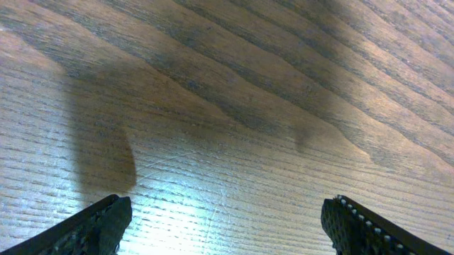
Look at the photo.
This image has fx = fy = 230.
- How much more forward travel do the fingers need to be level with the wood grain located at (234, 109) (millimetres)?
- 32 mm.
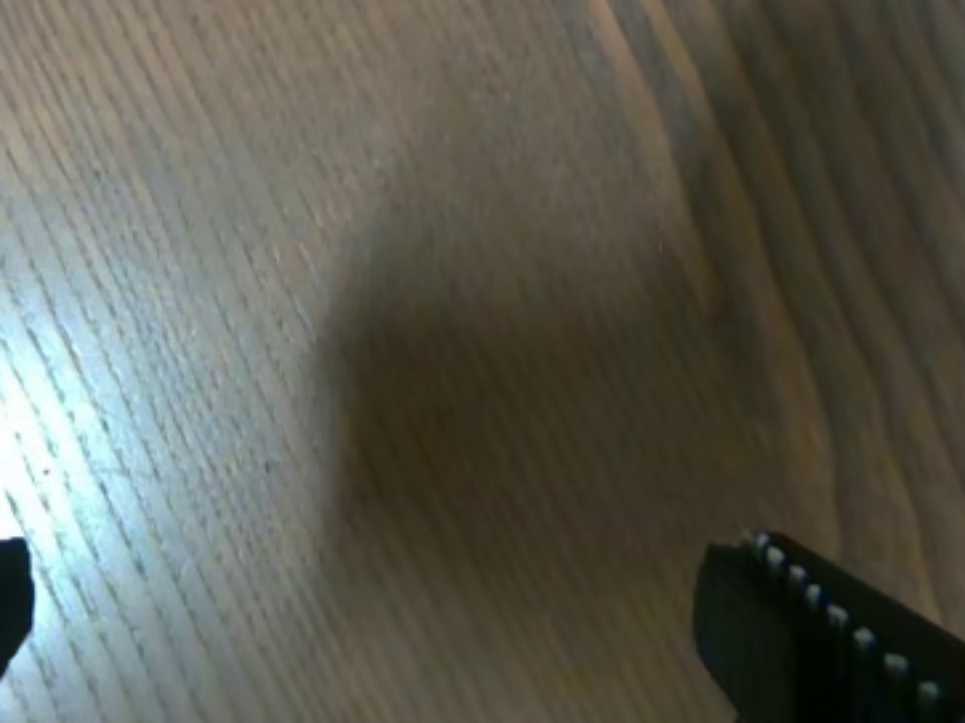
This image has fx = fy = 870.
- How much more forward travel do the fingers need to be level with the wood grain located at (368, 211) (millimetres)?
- 95 mm.
